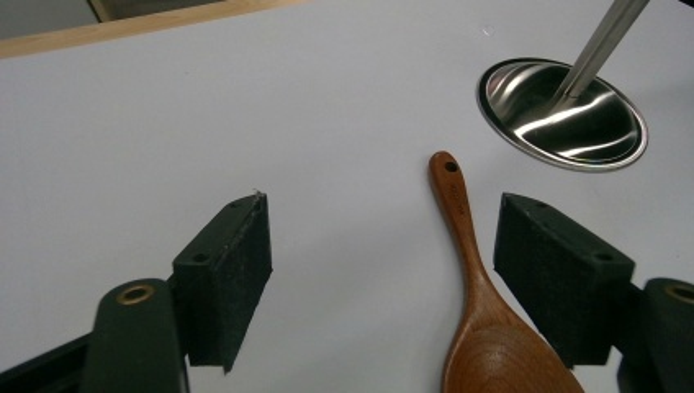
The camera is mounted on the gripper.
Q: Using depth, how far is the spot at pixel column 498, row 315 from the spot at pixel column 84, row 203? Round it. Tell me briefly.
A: Close to 0.27 metres.
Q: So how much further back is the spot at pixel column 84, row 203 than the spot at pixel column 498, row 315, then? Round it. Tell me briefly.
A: Something like 0.04 metres.
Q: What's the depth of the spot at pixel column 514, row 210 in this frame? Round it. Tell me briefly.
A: Depth: 0.09 metres.
